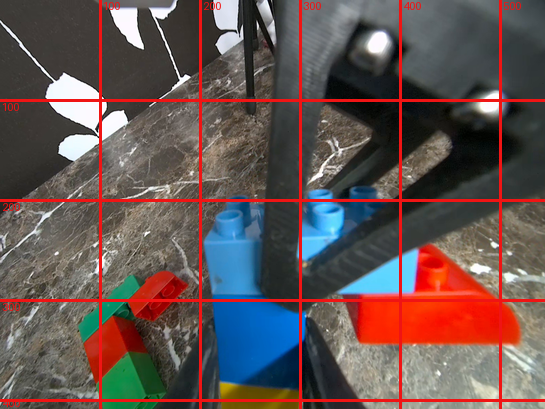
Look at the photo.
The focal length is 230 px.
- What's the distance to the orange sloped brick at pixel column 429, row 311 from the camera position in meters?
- 0.072 m.
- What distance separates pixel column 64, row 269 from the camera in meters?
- 0.280 m.
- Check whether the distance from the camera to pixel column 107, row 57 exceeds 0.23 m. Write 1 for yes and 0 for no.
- 1
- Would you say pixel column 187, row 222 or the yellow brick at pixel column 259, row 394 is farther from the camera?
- Pixel column 187, row 222.
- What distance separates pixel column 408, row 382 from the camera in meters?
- 0.185 m.
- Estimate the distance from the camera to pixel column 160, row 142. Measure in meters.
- 0.384 m.
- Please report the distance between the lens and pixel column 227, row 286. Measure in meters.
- 0.073 m.
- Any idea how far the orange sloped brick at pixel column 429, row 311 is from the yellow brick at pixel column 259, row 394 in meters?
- 0.063 m.
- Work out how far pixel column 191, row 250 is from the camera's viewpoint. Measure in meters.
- 0.268 m.
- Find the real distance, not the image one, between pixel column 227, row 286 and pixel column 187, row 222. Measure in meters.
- 0.237 m.
